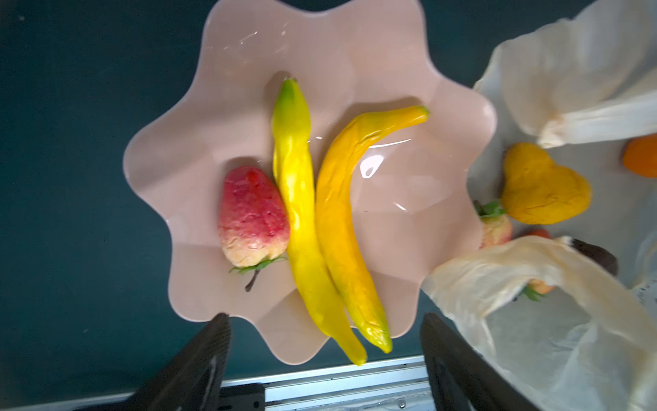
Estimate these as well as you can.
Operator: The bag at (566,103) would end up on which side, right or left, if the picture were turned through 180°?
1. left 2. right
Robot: 1. left
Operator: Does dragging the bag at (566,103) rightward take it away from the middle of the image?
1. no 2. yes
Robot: 2. yes
